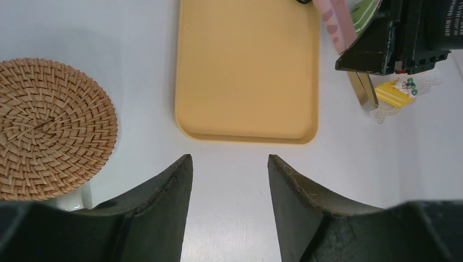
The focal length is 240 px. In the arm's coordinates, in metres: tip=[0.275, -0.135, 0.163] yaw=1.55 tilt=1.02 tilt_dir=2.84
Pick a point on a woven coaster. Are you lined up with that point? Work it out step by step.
Woven coaster: at (58, 120)
Spot straight below the gripper: (179, 155)
Error right in the picture ≈ -0.106 m
Error up in the picture ≈ 0.027 m
Picture right, in the arm's axes = (cos(yaw), sin(yaw)) = (cos(1.55), sin(1.55)) = (0.021, 1.000)
Picture up, in the arm's axes = (-sin(yaw), cos(yaw)) = (-1.000, 0.021)
Move = error right × picture right + error up × picture up = -0.106 × (0.021, 1.000) + 0.027 × (-1.000, 0.021) = (-0.029, -0.105) m
New position = tip + move = (0.275, -0.135) + (-0.029, -0.105) = (0.246, -0.240) m
Length of the move = √((-0.029)² + (-0.105)²) = 0.109 m
Lined up (within 0.02 m)? 0.109 ≥ 0.02, so no
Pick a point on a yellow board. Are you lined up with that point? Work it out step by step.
Yellow board: at (246, 88)
Spot straight below the gripper: (179, 155)
Error right in the picture ≈ 0.091 m
Error up in the picture ≈ 0.092 m
Picture right, in the arm's axes = (cos(yaw), sin(yaw)) = (cos(1.55), sin(1.55)) = (0.021, 1.000)
Picture up, in the arm's axes = (-sin(yaw), cos(yaw)) = (-1.000, 0.021)
Move = error right × picture right + error up × picture up = 0.091 × (0.021, 1.000) + 0.092 × (-1.000, 0.021) = (-0.090, 0.093) m
New position = tip + move = (0.275, -0.135) + (-0.090, 0.093) = (0.185, -0.042) m
Length of the move = √((-0.090)² + 0.093²) = 0.129 m
Lined up (within 0.02 m)? 0.129 ≥ 0.02, so no
